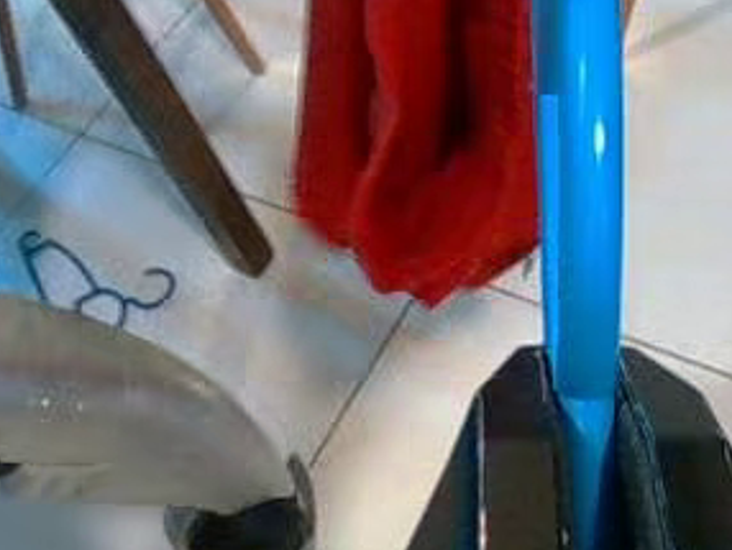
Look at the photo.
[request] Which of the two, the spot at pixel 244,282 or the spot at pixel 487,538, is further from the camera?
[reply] spot at pixel 244,282
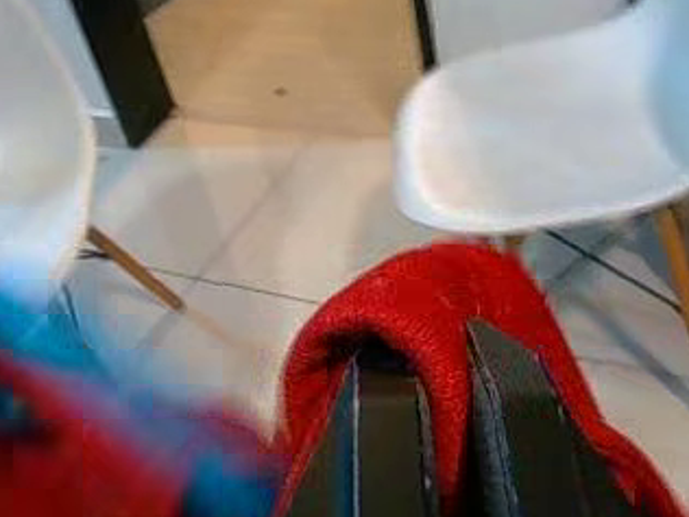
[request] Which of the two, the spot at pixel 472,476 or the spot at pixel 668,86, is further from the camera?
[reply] spot at pixel 668,86
